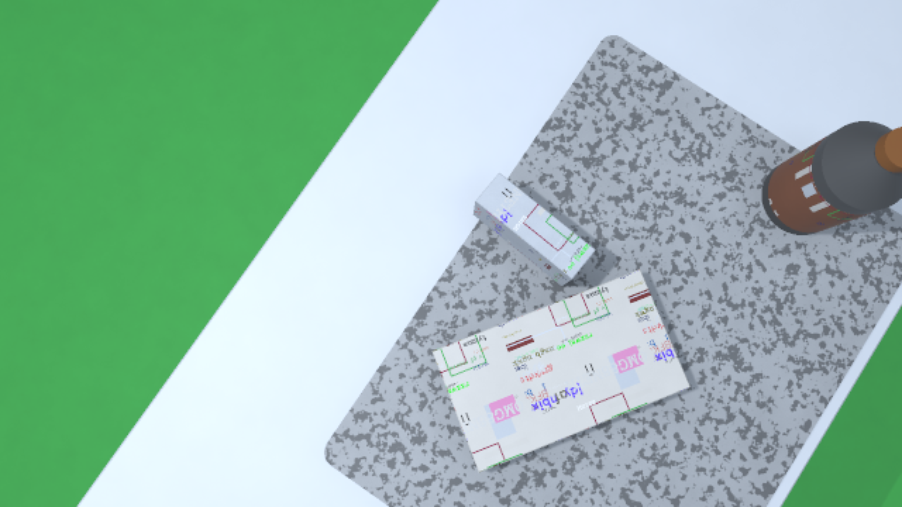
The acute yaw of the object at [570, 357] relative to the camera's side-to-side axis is 21°.
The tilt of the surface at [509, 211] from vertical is 90°.
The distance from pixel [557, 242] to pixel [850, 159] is 0.226 meters.
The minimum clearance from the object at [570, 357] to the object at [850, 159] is 0.133 meters.
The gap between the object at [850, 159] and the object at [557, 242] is 0.171 meters.
